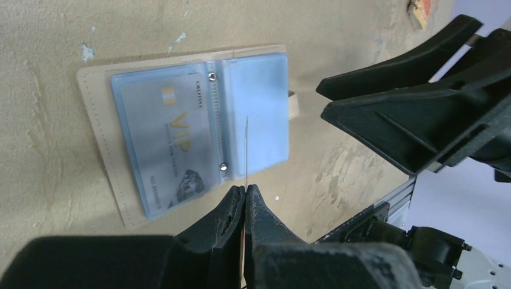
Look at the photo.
I'm about to grab the grey credit card. How wide is it?
[a] 28 mm
[b] 55 mm
[b] 55 mm
What is the length of the grey credit card at its widest or tallest, whichever is longer?
[a] 486 mm
[b] 89 mm
[c] 157 mm
[d] 276 mm
[b] 89 mm
What's the range from the camera to the grey credit card?
[a] 121 mm
[b] 177 mm
[c] 259 mm
[b] 177 mm
